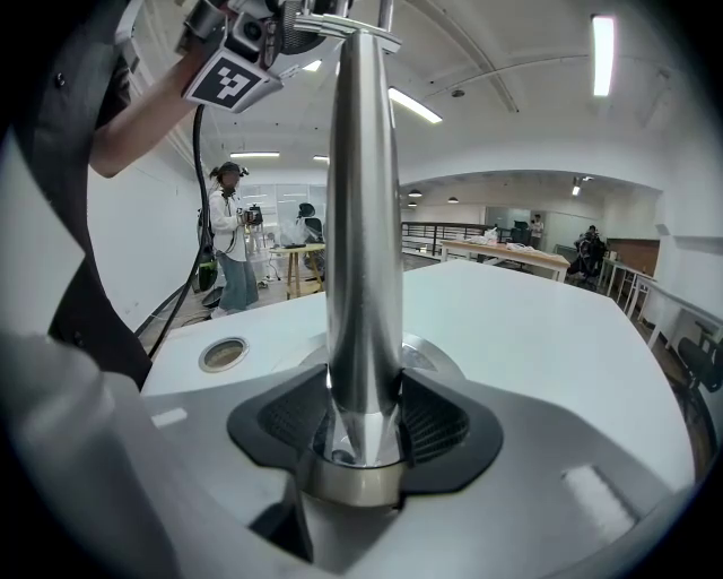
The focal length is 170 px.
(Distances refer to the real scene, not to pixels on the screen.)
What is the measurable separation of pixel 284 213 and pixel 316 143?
93.77 inches

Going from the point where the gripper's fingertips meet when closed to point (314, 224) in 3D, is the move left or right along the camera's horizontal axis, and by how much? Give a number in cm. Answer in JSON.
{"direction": "left", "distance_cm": 64.7}

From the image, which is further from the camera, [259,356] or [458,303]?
[458,303]

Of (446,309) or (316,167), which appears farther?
(316,167)

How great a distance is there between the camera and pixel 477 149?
259.7 cm

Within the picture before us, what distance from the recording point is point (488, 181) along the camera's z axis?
4.120 meters

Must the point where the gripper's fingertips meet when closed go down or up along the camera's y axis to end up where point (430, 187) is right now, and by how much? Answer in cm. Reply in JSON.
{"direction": "up", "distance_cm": 351.5}

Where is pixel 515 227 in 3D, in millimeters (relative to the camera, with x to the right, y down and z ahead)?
(2978, -1161, 2676)

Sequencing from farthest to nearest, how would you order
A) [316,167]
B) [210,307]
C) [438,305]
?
[316,167]
[210,307]
[438,305]

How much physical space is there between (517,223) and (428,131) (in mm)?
2992

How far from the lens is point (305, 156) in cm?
444.6

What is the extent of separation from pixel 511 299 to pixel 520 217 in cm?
615.4

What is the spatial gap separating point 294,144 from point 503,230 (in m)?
6.457

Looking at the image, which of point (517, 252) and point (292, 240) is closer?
point (517, 252)

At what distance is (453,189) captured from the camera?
5010 millimetres

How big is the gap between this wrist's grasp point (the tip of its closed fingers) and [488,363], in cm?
17.0

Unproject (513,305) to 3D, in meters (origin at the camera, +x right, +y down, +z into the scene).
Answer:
(0.306, 0.043, 0.291)

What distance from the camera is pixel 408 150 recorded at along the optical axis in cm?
391.4

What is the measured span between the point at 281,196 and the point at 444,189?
17.667 ft

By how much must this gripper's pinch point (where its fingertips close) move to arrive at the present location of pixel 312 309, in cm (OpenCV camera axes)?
(-8.9, -1.2, 17.7)

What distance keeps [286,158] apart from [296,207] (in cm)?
157.1

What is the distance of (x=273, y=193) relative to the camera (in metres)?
4.386

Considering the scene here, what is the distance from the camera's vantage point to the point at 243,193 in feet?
12.795

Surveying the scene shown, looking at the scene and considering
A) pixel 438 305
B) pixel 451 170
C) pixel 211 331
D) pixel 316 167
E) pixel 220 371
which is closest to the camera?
pixel 220 371

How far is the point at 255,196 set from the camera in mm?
4127

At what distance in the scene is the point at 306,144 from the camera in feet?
13.300

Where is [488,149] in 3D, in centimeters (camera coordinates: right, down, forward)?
(242.7, -272.8, 241.9)
